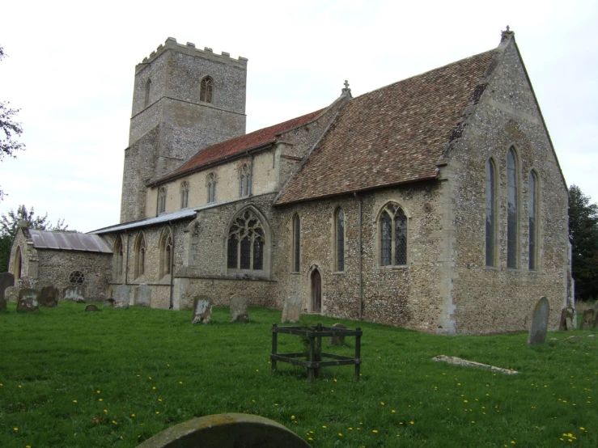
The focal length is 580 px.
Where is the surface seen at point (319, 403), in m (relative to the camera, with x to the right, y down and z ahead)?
(0.28, 2.46, 8.00)

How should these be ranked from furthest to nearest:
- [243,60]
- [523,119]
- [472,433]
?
1. [243,60]
2. [523,119]
3. [472,433]

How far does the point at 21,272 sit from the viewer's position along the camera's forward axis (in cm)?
3344

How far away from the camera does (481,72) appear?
22234 millimetres

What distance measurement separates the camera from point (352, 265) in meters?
22.3

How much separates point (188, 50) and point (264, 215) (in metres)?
20.4

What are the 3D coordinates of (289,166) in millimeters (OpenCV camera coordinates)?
(-456, -2681, 27484)

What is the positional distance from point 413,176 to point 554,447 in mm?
13854

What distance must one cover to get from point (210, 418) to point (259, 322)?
15215mm

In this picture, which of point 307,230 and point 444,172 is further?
point 307,230

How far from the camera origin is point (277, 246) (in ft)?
88.5

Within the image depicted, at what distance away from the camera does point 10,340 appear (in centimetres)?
1251

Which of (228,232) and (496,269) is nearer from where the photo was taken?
(496,269)

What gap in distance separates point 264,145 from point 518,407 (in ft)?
70.0

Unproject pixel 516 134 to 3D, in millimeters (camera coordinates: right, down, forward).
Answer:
(8322, -3419, 22359)

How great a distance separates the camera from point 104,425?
6.82 meters

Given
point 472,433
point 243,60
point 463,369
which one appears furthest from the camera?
point 243,60

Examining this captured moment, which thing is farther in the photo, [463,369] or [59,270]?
[59,270]

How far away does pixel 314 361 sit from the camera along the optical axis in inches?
368

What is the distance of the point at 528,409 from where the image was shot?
8.12 m

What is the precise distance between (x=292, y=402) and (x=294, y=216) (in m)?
18.3

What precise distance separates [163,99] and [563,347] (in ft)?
109

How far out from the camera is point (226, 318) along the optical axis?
19.2 metres
